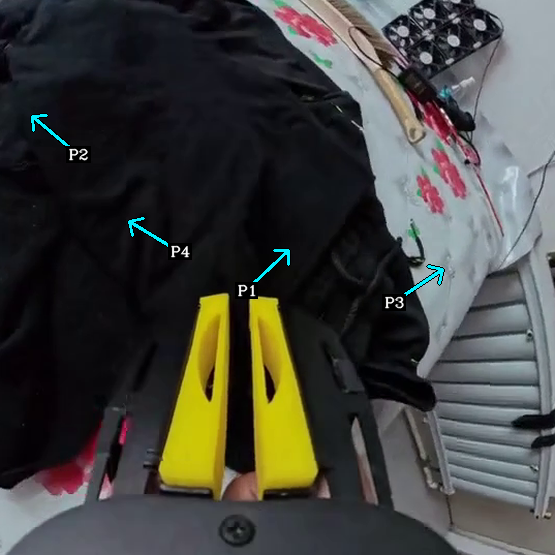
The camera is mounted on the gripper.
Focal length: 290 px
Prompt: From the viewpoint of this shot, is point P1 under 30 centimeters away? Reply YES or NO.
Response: YES

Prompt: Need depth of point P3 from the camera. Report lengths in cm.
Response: Roughly 42.1 centimeters

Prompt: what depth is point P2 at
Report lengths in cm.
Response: Roughly 15.1 centimeters

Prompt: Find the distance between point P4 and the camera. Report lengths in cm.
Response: Roughly 18.3 centimeters

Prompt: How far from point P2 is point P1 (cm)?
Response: Roughly 23.0 centimeters

